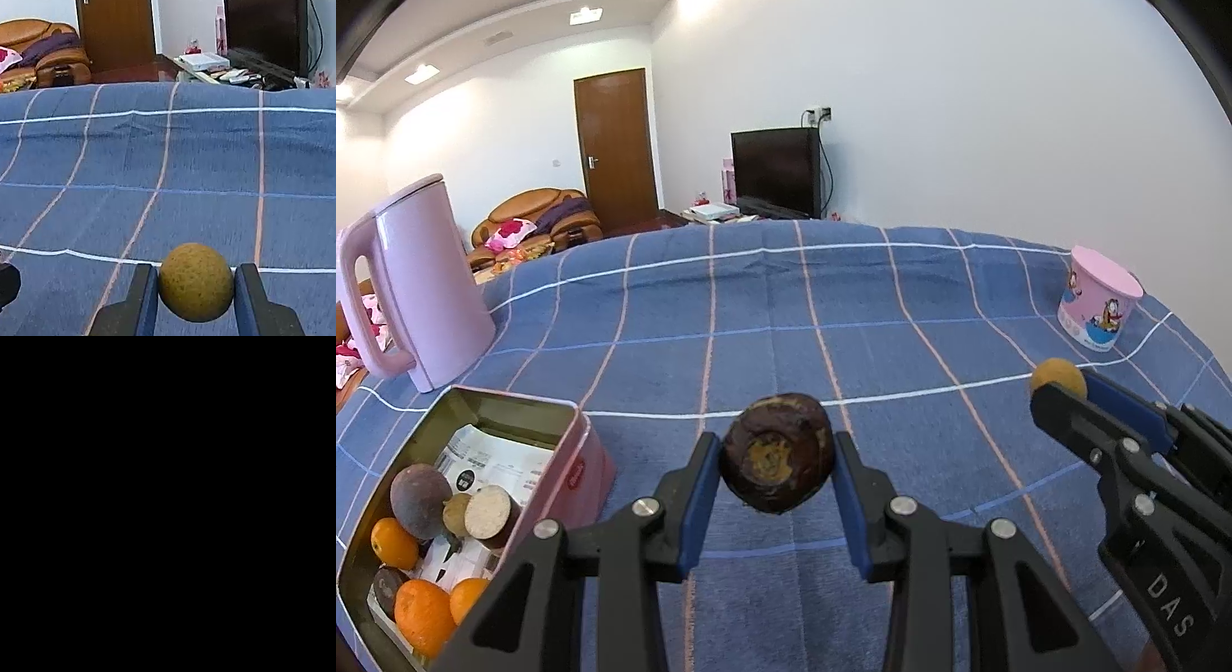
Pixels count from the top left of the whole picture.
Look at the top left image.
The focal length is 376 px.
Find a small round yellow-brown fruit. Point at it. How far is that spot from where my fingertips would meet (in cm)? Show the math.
Where the fingertips would meet: pixel (194, 280), depth ≈ 12.9 cm
Small round yellow-brown fruit: pixel (196, 290), depth ≈ 11.2 cm
Ahead = object depth - fingertip depth = 11.2 - 12.9 = -1.7 cm
Right of the fingertips ≈ 0.0 cm
Down from the fingertips ≈ -0.2 cm
Distance = √(ahead² + right² + down²) = √((-1.7)² + 0.0² + (-0.2)²) = 1.7 cm
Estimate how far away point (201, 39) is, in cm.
298.2
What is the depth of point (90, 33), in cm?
397.2
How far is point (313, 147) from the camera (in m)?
0.323
